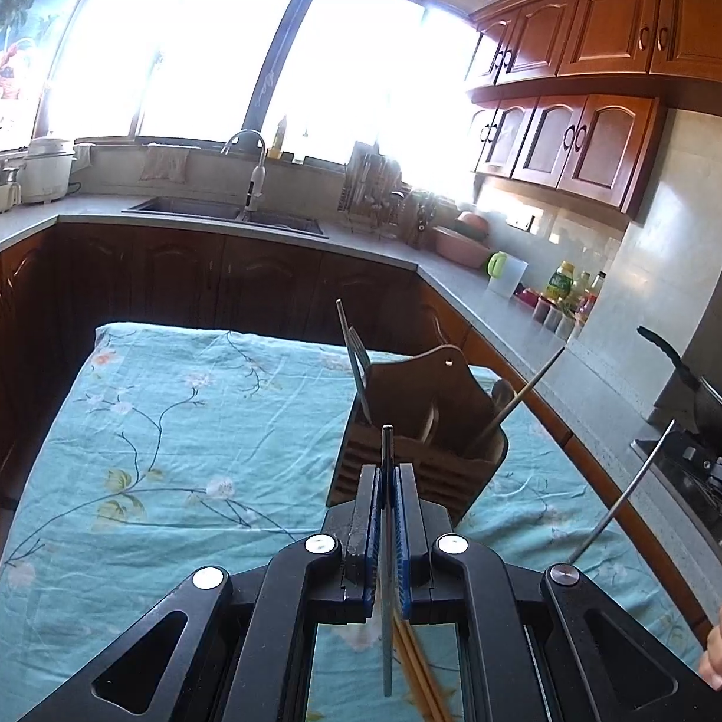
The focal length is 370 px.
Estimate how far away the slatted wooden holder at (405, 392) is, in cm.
33.5
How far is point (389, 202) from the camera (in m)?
1.50
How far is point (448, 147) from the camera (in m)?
1.68
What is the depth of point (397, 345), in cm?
141.6
